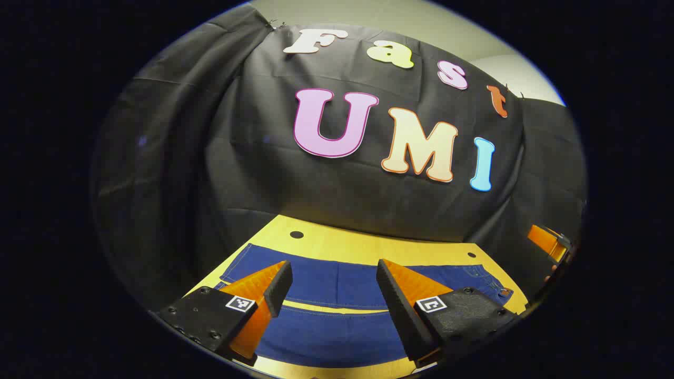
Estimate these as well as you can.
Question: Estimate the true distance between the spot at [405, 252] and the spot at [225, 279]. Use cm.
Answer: about 49.3 centimeters

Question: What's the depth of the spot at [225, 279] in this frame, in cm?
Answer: about 24.5 centimeters

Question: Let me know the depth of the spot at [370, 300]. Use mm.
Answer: about 270 millimeters

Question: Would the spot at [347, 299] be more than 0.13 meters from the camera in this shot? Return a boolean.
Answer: true

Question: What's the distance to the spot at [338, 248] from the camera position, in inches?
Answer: about 17.9 inches

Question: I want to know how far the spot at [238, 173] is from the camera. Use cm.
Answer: about 57.7 centimeters

